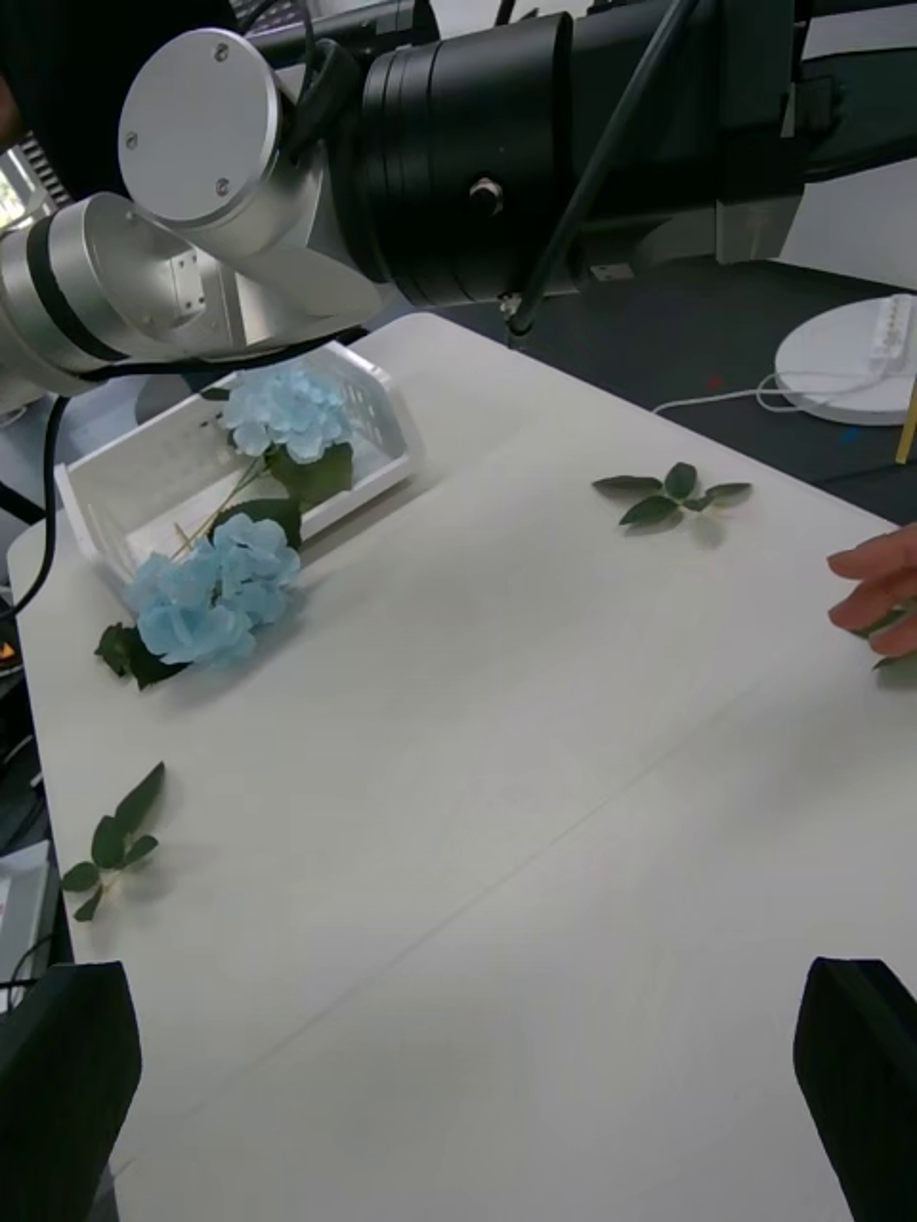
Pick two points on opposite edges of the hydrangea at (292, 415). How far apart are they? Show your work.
Physical span ≈ 12.9 cm
Endpoints: (222, 415), (344, 415)
Span in the image = 344 - 222 = 122 px
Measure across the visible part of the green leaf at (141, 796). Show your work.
Physical span ≈ 6.5 cm
Endpoints: (119, 830), (163, 765)
Span in the image = √((163 - 119)² + (830 - 765)²) = 78 px
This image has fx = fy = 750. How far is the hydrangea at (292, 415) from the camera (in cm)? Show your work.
Depth = focal length × physical span / span in the image = 750 × 12.9 / 122 = 79.3 cm
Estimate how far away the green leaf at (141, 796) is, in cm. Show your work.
Depth = focal length × physical span / span in the image = 750 × 6.5 / 78 = 62.5 cm
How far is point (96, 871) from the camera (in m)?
0.609
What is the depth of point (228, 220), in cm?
25.2
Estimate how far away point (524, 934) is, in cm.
47.7
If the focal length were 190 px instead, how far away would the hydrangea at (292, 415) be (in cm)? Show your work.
Depth = focal length × physical span / span in the image = 190 × 12.9 / 122 = 20.1 cm
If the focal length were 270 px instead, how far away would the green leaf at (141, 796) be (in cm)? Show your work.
Depth = focal length × physical span / span in the image = 270 × 6.5 / 78 = 22.5 cm
